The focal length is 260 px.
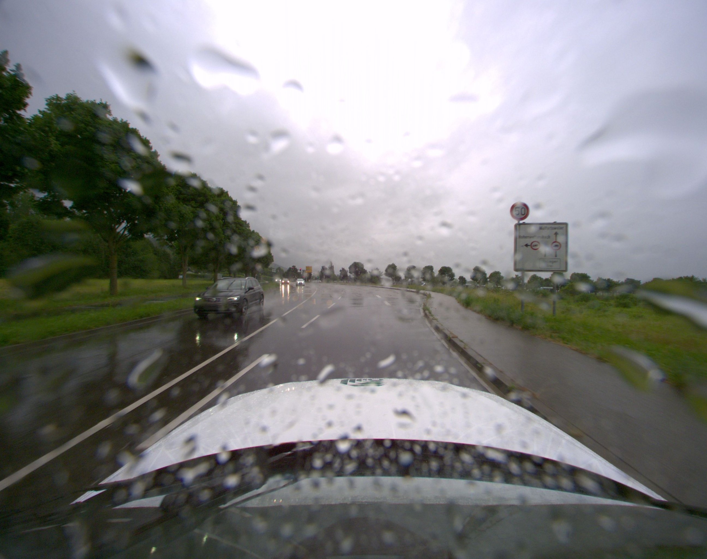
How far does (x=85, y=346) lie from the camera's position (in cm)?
749

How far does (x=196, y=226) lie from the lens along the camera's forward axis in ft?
94.6

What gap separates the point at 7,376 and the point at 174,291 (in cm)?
1801

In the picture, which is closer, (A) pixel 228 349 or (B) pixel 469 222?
(A) pixel 228 349

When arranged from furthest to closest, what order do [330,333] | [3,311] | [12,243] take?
[12,243] → [3,311] → [330,333]

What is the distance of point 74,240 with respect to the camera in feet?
163

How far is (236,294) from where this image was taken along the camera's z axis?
11.2 meters

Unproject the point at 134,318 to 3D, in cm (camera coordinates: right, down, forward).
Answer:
(-790, 142, 934)

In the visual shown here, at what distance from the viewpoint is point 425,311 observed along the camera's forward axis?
37.3 ft

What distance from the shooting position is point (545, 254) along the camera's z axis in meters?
8.17

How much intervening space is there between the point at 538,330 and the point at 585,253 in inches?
128

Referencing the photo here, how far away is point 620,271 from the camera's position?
7369 millimetres

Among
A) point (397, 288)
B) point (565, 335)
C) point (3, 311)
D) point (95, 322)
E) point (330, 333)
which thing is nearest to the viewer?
point (565, 335)

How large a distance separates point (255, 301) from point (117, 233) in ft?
40.6

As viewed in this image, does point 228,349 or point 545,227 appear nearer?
point 228,349

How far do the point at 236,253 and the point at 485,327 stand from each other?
37.2m

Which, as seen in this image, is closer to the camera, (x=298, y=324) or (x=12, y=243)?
(x=298, y=324)

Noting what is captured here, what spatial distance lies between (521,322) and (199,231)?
105ft

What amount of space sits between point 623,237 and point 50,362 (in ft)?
49.9

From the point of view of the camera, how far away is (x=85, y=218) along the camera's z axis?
15.3 metres

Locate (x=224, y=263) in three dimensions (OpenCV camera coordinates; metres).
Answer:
(-19.64, -2.02, 38.71)

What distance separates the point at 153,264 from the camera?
2911 inches

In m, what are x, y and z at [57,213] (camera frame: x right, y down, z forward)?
(-17.04, -3.61, 14.96)
